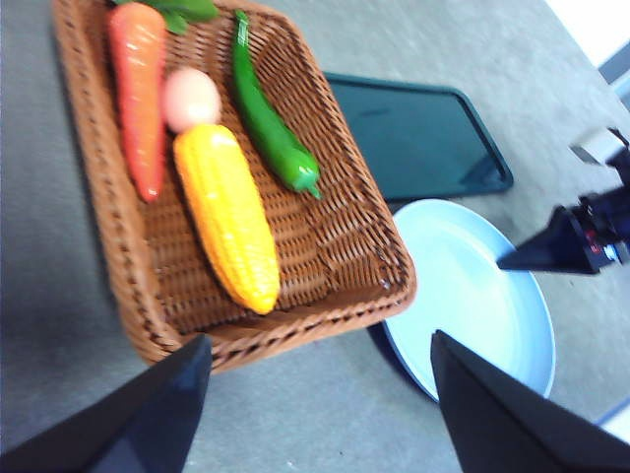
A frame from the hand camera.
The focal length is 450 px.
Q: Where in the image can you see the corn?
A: [229, 211]
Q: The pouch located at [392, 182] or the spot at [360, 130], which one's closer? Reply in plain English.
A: I can't spot any pouch.
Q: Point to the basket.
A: [375, 257]
